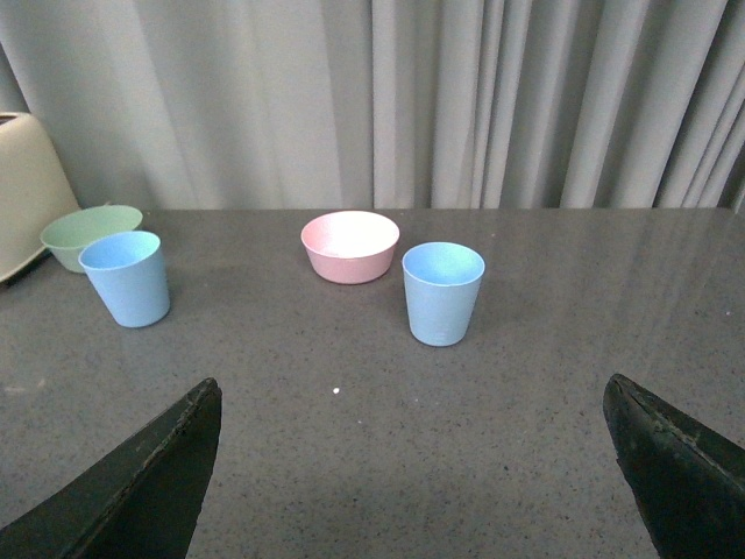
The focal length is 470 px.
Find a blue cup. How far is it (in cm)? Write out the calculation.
Pixel: (444, 273)
Edges: (444, 242), (444, 345)
Span in pixels = 345 - 242 = 103 px
Actual span ≈ 10.3 cm
Depth = focal length × actual span / span in pixels = 470 × 10.3 / 103 = 47.0 cm
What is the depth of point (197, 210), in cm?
75.3
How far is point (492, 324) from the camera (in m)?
0.50
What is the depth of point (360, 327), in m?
0.49
